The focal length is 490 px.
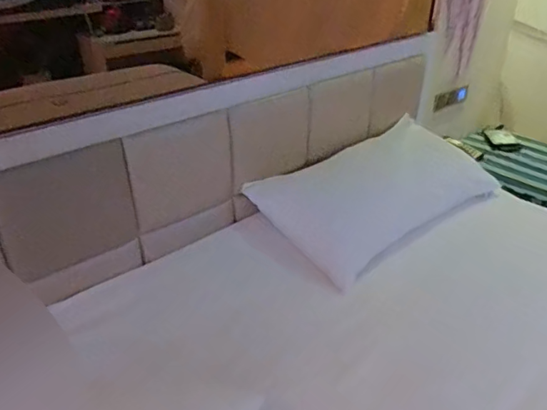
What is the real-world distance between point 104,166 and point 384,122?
40.73 inches

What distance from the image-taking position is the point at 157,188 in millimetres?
1248

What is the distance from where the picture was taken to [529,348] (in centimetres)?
102.7

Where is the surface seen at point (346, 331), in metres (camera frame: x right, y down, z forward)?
(0.174, 0.299, 1.152)

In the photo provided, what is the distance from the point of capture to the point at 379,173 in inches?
62.02

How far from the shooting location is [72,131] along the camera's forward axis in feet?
3.322

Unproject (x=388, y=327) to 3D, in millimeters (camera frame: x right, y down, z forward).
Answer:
(271, 287, 1138)

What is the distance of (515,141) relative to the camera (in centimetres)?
222.7

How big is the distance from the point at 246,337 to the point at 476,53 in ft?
5.533

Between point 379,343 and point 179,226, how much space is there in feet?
1.960

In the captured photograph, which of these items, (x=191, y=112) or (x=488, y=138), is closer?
(x=191, y=112)

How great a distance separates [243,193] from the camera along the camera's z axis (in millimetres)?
1414

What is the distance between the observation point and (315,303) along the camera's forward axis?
1.210 metres

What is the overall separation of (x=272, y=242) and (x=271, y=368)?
37.2 centimetres

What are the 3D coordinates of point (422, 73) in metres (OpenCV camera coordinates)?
(0.537, -0.472, 1.749)

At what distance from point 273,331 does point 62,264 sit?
0.529 metres

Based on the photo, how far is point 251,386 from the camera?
41.77 inches

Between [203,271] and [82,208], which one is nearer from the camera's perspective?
[82,208]

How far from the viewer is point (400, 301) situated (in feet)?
3.910

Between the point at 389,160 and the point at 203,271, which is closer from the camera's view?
the point at 203,271

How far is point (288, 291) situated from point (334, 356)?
0.213m

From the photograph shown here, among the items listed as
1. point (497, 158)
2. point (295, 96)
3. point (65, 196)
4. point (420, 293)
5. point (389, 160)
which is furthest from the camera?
point (497, 158)

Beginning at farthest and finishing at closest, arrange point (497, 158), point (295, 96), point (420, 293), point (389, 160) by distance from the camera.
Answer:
point (497, 158), point (389, 160), point (295, 96), point (420, 293)
